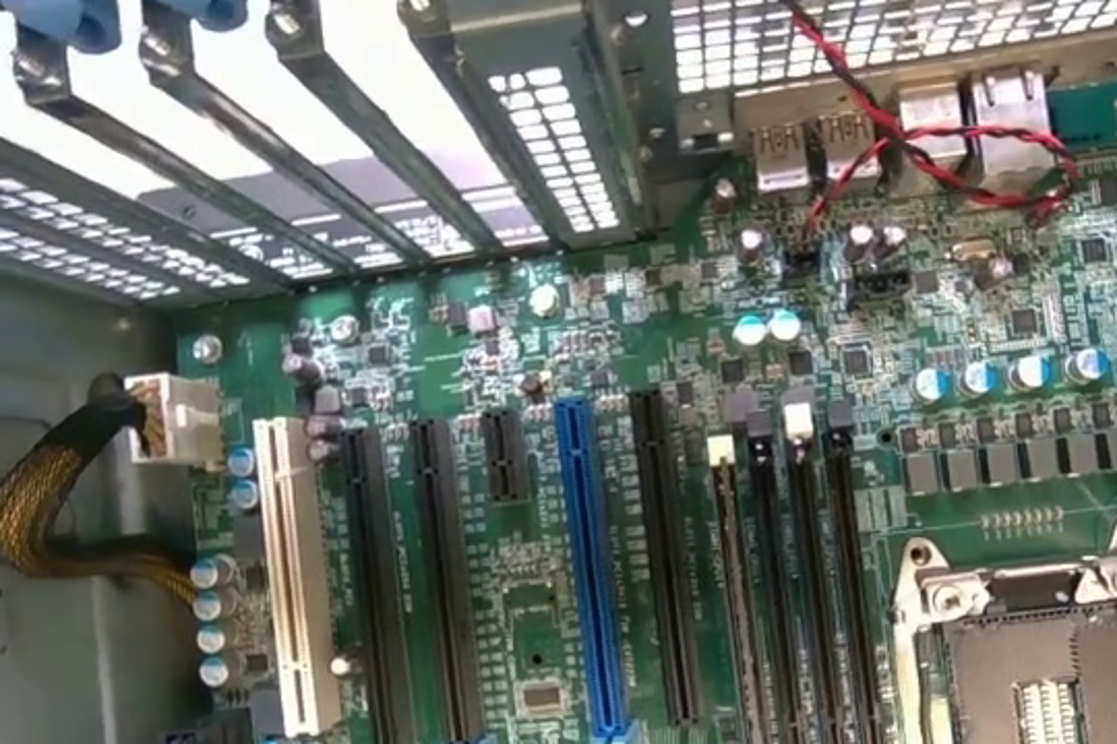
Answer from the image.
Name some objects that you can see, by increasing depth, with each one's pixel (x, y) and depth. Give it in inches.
- braided cable bundle: [34, 492]; 6.5 in
- black expansion slot: [656, 463]; 8.5 in
- white expansion slot: [296, 563]; 8.6 in
- white power connector: [191, 416]; 8.6 in
- black expansion slot: [505, 447]; 8.6 in

